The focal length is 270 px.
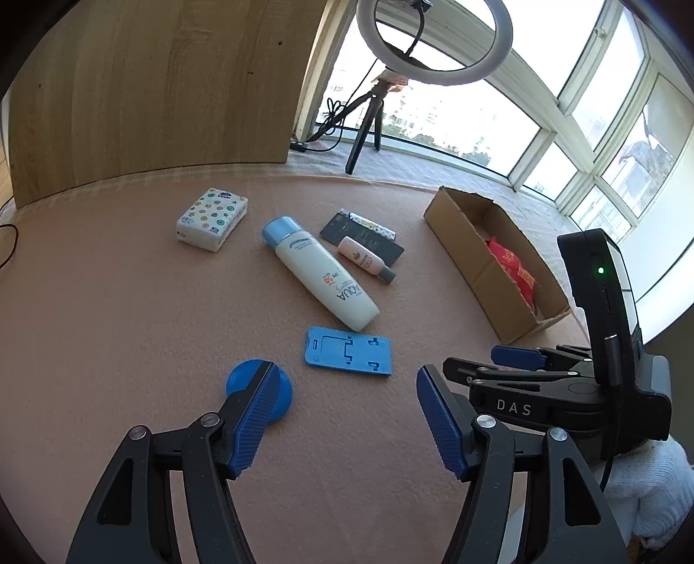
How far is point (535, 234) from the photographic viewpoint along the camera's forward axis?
657 millimetres

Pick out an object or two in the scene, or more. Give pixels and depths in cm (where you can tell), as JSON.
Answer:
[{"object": "flat blue phone stand", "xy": [349, 354], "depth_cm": 22.8}, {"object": "big white AQUA bottle", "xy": [319, 273], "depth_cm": 24.3}, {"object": "pink desk", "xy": [109, 326]}, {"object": "round blue lid", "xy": [285, 394]}]

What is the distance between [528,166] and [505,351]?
39.55 inches

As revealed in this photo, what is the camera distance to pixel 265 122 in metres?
0.334

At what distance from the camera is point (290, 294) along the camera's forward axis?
251 millimetres

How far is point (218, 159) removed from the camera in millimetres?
345

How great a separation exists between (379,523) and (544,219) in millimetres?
1170

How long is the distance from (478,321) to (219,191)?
357 millimetres

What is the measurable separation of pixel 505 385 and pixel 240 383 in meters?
0.172

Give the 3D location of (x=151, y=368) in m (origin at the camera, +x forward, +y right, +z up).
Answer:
(0.164, -0.157, -0.057)

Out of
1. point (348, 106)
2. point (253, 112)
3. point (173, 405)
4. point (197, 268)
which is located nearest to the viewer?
point (173, 405)

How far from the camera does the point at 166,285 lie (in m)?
0.210

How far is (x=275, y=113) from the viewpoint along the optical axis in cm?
33.0

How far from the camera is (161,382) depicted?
0.162m

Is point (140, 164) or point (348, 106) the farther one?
point (348, 106)

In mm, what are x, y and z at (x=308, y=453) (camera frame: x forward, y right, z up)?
(171, -29, -116)

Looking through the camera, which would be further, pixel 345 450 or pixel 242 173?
pixel 242 173

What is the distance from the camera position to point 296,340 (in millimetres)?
225
